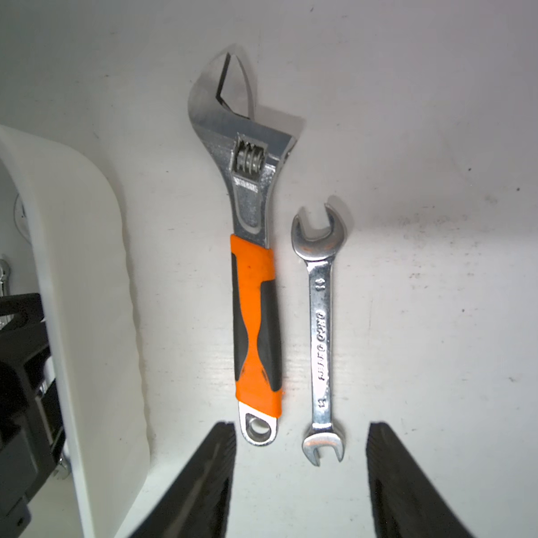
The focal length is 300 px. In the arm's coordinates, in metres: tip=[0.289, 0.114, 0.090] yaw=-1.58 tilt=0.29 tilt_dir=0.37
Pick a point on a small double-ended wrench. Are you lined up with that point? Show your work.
Small double-ended wrench: at (321, 326)
Spot straight below the gripper: (310, 333)
Error right in the image ~ 0.006 m
Error up in the image ~ 0.004 m
Image right, in the arm's axes = (cos(yaw), sin(yaw)) = (cos(-1.58), sin(-1.58)) = (-0.009, -1.000)
Image up, in the arm's axes = (-sin(yaw), cos(yaw)) = (1.000, -0.009)
Move = error right * image right + error up * image up = 0.006 * (-0.009, -1.000) + 0.004 * (1.000, -0.009) = (0.004, -0.006) m
New position = tip + move = (0.289, 0.114) + (0.004, -0.006) = (0.293, 0.108) m
Length of the move = sqrt(0.004**2 + (-0.006)**2) = 0.007 m
Lined up (within 0.02 m)? 0.007 < 0.02, so yes
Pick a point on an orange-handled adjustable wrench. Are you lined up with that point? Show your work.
Orange-handled adjustable wrench: at (253, 303)
Spot straight below the gripper: (310, 333)
Error right in the image ~ -0.030 m
Error up in the image ~ 0.019 m
Image right, in the arm's axes = (cos(yaw), sin(yaw)) = (cos(-1.58), sin(-1.58)) = (-0.009, -1.000)
Image up, in the arm's axes = (-sin(yaw), cos(yaw)) = (1.000, -0.009)
Move = error right * image right + error up * image up = -0.030 * (-0.009, -1.000) + 0.019 * (1.000, -0.009) = (0.019, 0.030) m
New position = tip + move = (0.289, 0.114) + (0.019, 0.030) = (0.308, 0.144) m
Length of the move = sqrt(0.019**2 + 0.030**2) = 0.036 m
Lined up (within 0.02 m)? 0.036 >= 0.02, so no
